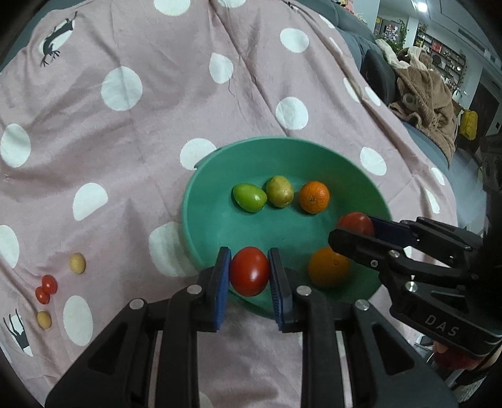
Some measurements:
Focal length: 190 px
Which statement about distance from the camera is true: the yellow-green fruit at (280, 191) is nearer or the red tomato at (250, 271) is nearer?

the red tomato is nearer

If both were identical tools, which would look larger to this wrist camera, the red tomato at (250, 271) or the yellow-green fruit at (280, 191)?

the red tomato

